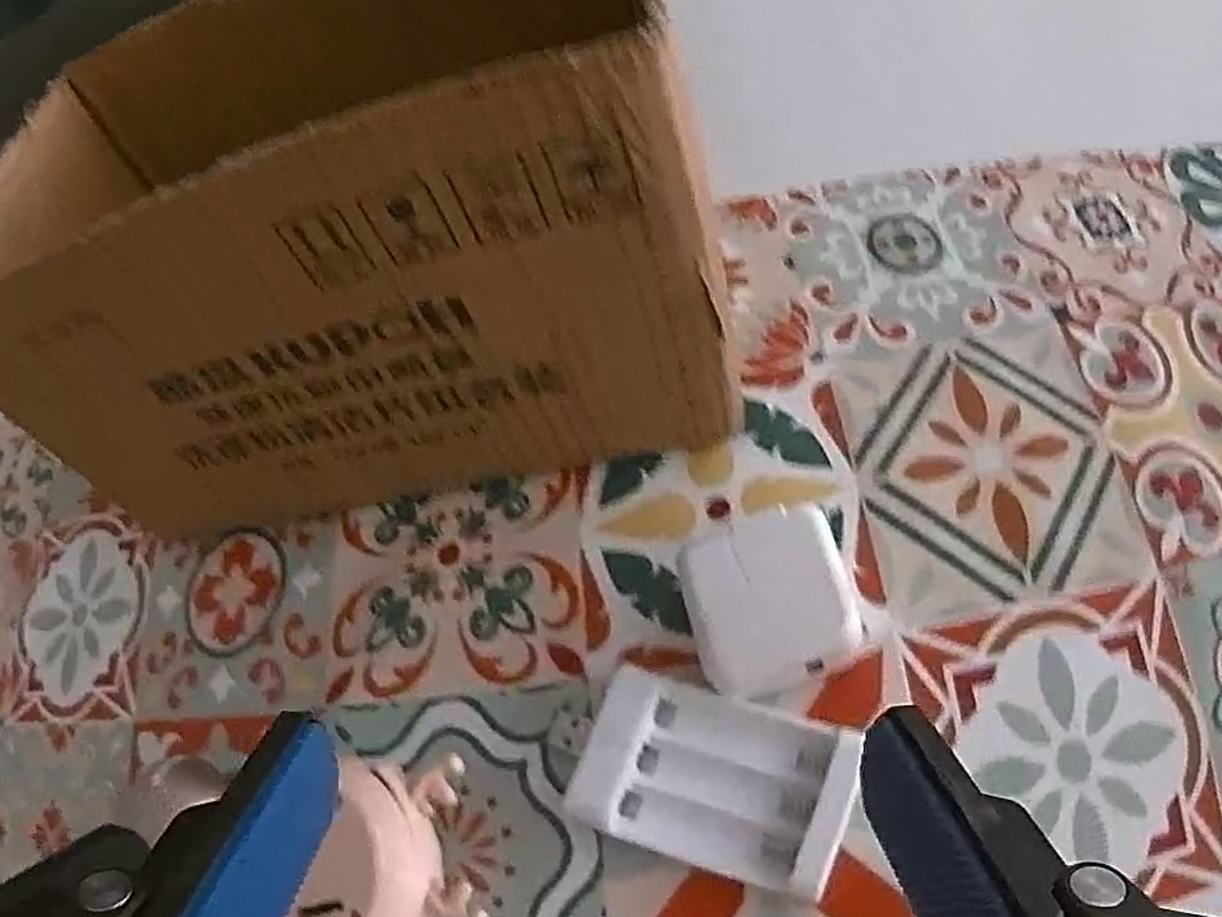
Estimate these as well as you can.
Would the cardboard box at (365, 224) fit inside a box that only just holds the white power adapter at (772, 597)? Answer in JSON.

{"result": "no"}

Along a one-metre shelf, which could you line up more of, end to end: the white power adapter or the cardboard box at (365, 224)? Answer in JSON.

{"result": "the white power adapter"}

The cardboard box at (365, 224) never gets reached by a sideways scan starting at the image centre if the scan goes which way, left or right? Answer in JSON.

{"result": "right"}

